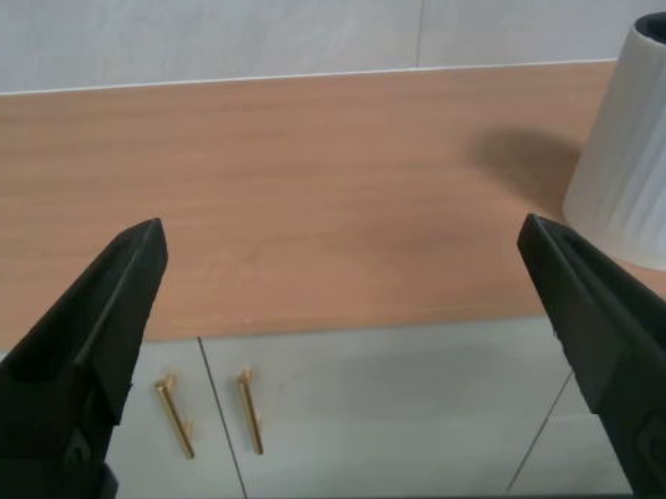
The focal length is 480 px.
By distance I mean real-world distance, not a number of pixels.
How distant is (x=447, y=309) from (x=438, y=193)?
0.191m

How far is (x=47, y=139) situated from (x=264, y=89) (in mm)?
363

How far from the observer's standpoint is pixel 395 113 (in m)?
0.765

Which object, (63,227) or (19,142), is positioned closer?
(63,227)

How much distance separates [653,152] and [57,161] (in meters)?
0.692

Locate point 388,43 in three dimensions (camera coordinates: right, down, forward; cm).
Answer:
(10.0, -37.8, 87.7)

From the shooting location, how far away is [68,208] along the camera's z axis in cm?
54.5

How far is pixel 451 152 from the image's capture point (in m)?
0.660

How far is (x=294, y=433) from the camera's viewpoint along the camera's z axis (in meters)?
0.569

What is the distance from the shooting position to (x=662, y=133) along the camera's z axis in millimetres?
412

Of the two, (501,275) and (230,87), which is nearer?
(501,275)

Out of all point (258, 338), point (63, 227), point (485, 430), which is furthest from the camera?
point (485, 430)

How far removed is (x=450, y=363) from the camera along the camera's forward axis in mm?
501

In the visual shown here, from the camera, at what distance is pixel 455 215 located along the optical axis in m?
0.538

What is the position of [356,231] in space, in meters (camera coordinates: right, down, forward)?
(0.024, -0.019, 0.514)

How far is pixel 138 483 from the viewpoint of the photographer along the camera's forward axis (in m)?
0.609

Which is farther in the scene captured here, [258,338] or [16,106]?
[16,106]

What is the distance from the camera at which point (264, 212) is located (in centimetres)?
54.0

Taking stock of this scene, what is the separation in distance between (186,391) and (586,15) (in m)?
0.936

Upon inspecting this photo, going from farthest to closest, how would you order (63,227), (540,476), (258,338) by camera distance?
(540,476)
(63,227)
(258,338)

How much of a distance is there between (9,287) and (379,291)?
1.162ft

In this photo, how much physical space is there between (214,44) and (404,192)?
49.3 cm

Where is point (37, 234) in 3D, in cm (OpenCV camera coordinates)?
(-32.6, -1.6, 50.4)
